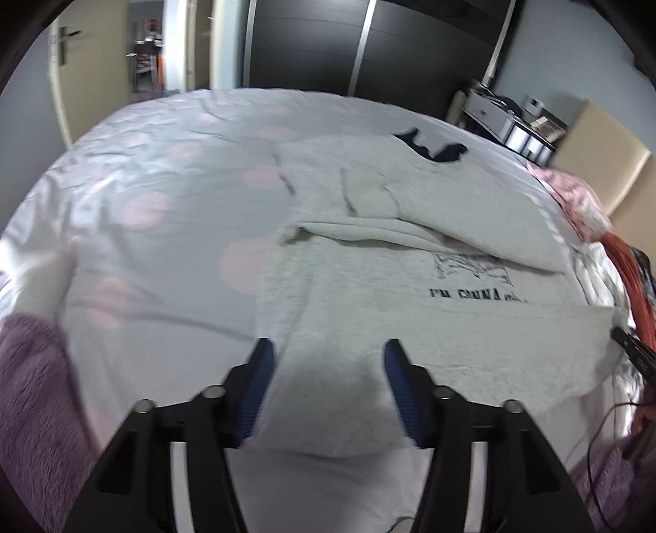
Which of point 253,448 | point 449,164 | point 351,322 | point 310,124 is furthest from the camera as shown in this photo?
point 310,124

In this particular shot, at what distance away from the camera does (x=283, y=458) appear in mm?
159

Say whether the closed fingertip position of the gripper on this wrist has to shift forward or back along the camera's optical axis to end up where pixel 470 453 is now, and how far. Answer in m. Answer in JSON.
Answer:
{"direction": "back", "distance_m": 0.082}

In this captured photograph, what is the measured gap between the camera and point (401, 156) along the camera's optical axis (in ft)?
1.245

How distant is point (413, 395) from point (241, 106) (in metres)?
0.700

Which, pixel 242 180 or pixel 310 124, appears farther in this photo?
pixel 310 124

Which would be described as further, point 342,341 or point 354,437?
point 342,341

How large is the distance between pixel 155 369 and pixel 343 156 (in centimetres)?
36.8

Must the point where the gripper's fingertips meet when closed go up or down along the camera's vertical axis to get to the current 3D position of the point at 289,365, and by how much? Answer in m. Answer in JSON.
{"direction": "down", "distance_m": 0.033}

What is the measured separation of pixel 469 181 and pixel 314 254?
32.2 cm

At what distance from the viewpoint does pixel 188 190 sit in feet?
1.004

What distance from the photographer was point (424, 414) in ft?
0.228

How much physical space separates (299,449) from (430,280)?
210mm

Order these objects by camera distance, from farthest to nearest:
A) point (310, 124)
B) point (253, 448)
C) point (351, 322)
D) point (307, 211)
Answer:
point (310, 124) > point (307, 211) > point (351, 322) > point (253, 448)

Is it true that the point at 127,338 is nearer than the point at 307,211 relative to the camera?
Yes

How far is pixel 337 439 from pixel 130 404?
0.610 ft

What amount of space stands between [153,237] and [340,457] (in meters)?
0.308

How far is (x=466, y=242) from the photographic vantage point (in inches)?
11.07

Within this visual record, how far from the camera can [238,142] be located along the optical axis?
1.298 ft

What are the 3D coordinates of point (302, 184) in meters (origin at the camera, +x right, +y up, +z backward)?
(-0.033, 0.122, -0.314)

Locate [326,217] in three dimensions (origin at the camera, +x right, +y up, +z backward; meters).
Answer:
(-0.002, 0.066, -0.268)

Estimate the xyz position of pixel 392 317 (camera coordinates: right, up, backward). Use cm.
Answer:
(5.9, -3.5, -22.5)

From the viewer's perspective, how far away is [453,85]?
1191mm

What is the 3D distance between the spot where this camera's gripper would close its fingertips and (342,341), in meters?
0.078

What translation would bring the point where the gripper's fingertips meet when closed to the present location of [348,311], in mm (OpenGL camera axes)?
(19, 5, -94)

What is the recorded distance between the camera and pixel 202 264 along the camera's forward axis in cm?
24.6

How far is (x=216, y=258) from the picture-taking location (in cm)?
25.3
